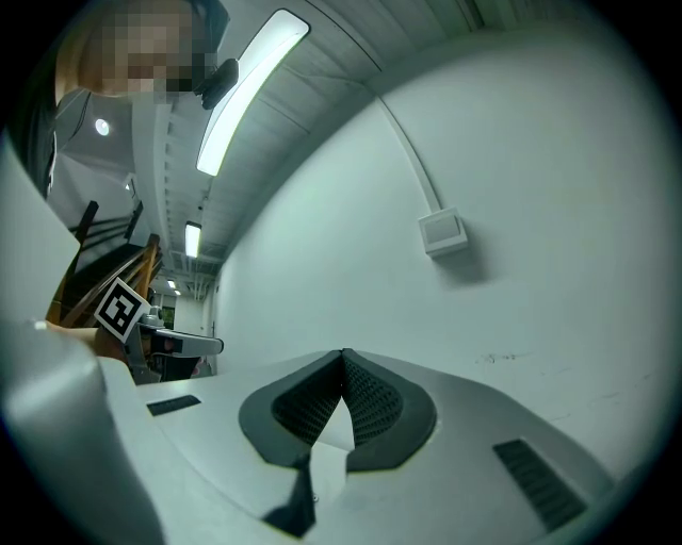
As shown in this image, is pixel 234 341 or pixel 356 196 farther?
pixel 234 341

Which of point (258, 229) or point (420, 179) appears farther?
point (258, 229)

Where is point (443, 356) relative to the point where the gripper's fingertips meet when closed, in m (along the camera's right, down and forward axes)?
(0.224, 0.125, 0.182)

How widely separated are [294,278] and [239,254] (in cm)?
134.8

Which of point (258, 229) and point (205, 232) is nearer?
point (258, 229)

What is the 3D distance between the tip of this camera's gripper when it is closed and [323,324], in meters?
0.461

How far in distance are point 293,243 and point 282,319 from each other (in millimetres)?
385

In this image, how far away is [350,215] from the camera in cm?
55.4

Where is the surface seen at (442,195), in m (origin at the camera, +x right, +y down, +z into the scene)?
(0.253, -0.195, 0.345)

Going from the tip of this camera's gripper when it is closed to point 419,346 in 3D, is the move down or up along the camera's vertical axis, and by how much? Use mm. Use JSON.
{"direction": "down", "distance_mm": 116}

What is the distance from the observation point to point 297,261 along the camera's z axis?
73.1cm

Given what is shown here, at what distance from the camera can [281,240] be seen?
35.43 inches

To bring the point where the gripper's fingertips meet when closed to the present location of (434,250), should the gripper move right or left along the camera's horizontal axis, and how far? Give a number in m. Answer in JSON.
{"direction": "right", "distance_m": 0.198}

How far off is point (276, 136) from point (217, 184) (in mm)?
882

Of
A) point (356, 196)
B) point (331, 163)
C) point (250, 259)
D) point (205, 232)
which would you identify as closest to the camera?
point (356, 196)

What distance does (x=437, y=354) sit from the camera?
298 mm

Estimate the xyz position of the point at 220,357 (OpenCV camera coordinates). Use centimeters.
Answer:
(-176.8, 122.7, 184.6)

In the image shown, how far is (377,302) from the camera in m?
0.422

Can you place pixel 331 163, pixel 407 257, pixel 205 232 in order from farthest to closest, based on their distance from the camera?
pixel 205 232
pixel 331 163
pixel 407 257

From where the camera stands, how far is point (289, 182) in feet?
3.363

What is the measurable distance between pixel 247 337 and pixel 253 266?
1.825 ft

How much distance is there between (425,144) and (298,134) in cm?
114.4

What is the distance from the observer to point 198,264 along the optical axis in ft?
8.994

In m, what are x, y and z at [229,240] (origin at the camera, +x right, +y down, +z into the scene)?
(-1.960, -0.568, 2.450)

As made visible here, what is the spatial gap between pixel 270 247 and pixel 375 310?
33.77 inches

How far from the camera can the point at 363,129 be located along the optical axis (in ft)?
1.960

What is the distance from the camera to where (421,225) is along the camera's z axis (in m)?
0.330
